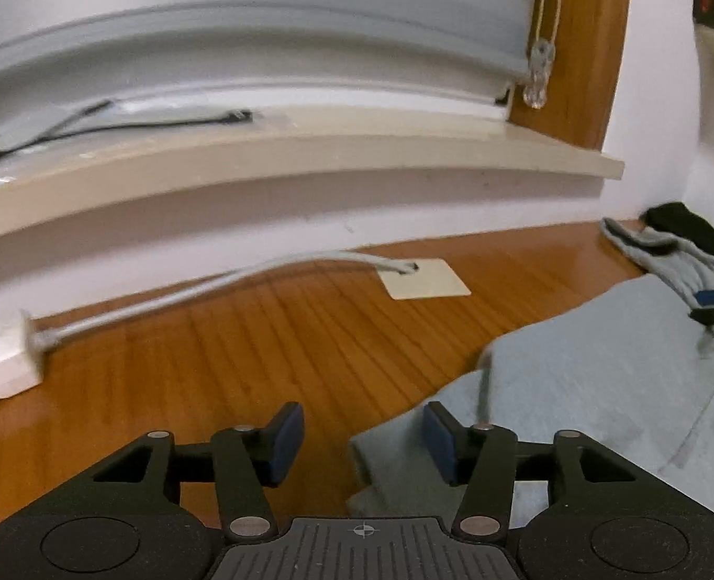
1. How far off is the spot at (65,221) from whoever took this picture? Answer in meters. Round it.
I'd estimate 0.21 meters.
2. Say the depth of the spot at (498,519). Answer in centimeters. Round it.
Looks like 6 centimeters.
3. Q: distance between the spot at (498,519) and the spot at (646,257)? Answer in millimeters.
Close to 471 millimeters.
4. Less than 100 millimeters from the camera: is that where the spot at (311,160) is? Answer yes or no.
no
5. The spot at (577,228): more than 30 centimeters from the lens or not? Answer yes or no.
yes
